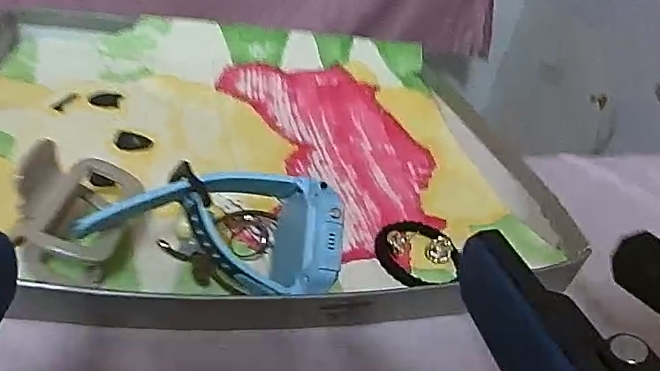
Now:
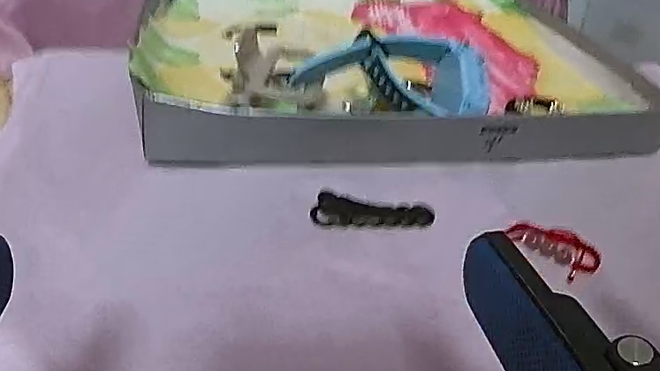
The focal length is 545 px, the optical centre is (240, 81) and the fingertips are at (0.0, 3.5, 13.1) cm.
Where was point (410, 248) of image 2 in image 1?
out of view
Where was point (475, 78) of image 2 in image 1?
[323, 237]
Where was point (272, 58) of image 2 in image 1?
[79, 173]
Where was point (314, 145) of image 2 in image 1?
[102, 314]
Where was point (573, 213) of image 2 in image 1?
out of view
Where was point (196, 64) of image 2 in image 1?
[6, 155]
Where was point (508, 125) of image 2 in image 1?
[358, 301]
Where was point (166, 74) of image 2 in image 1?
out of view
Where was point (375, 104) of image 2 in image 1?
[194, 250]
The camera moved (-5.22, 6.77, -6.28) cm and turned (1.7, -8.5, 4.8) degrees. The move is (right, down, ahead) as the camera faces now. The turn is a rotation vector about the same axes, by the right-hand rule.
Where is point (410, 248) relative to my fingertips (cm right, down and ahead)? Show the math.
Same point in image 1: out of view, so can't triangulate
Estimated depth ≈ 21.5 cm
Right of the camera ≈ 7.2 cm
Down from the camera ≈ 7.1 cm
Offset = (right, down, depth) - fingertips = (7.2, 7.1, 21.5) - (0.0, 3.5, 13.1) = (7.2, 3.6, 8.4) cm
Would closing now pinch that exact spot? no
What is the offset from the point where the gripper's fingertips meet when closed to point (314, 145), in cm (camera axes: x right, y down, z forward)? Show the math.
Same point in image 1: (102, 314)
Lens distortion: too large to triangulate
Estimated depth ≈ 25.4 cm
Right of the camera = (x - centre x) · depth / focal length = (314 - 240) · 25.4 / 545 = 3.4 cm
Down from the camera = (y - centre y) · depth / focal length = (145 - 81) · 25.4 / 545 = 3.0 cm
Offset = (right, down, depth) - fingertips = (3.4, 3.0, 25.4) - (0.0, 3.5, 13.1) = (3.4, -0.5, 12.3) cm
Would closing now pinch that exact spot? no
